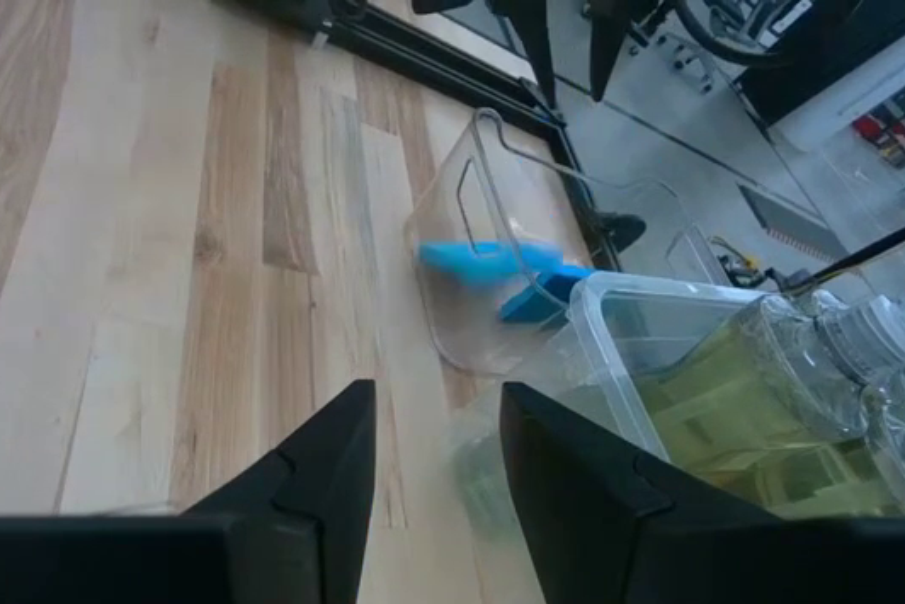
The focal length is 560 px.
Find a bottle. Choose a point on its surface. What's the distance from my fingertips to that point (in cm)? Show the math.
Where the fingertips would meet: at (437, 403), depth ≈ 10.9 cm
Bottle: at (757, 397), depth ≈ 22.6 cm
Ahead = object depth - fingertip depth = 22.6 - 10.9 = 11.7 cm
Right of the fingertips ≈ 14.2 cm
Down from the fingertips ≈ 1.8 cm
Straight-line distance = sqrt(ahead^2 + right^2 + down^2) = sqrt(11.7^2 + 14.2^2 + 1.8^2) = 18.5 cm
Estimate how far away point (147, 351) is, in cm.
28.6
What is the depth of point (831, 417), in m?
0.210
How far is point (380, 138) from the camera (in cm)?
49.4
